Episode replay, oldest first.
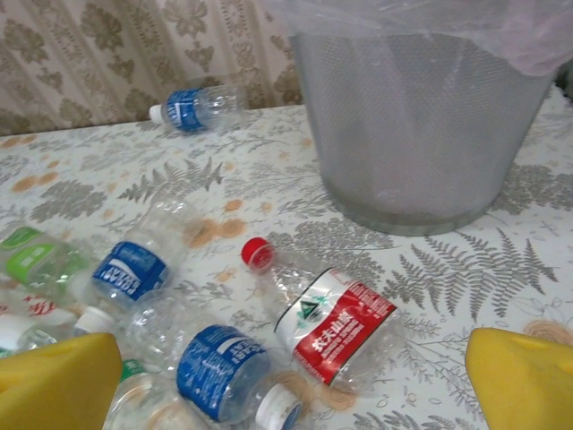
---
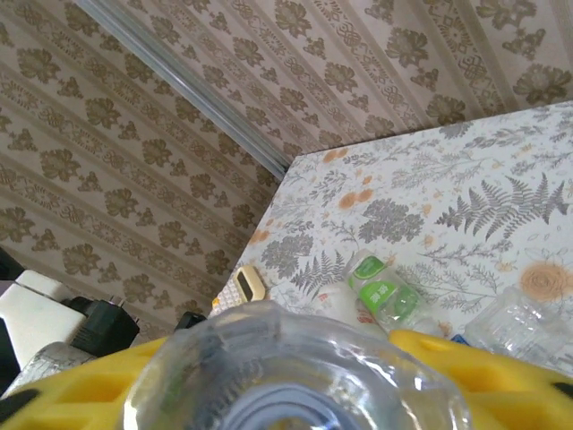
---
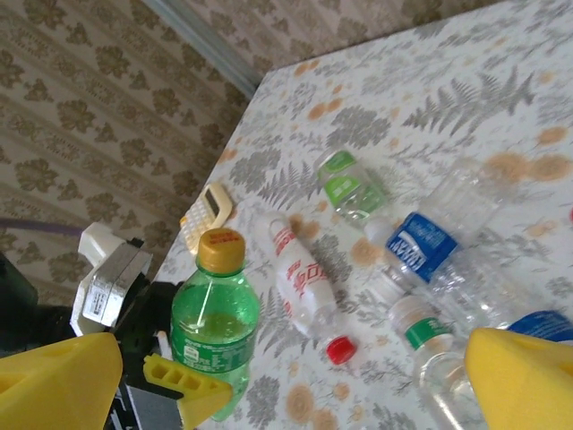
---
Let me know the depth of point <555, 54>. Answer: about 39cm
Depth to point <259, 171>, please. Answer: about 70cm
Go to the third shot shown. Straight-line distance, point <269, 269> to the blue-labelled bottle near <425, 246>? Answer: about 27cm
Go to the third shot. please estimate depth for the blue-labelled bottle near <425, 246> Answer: about 32cm
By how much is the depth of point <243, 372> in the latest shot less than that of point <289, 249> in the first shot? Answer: 13cm
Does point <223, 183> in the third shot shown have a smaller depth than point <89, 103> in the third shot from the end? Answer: no
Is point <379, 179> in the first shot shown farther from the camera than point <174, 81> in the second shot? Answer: no
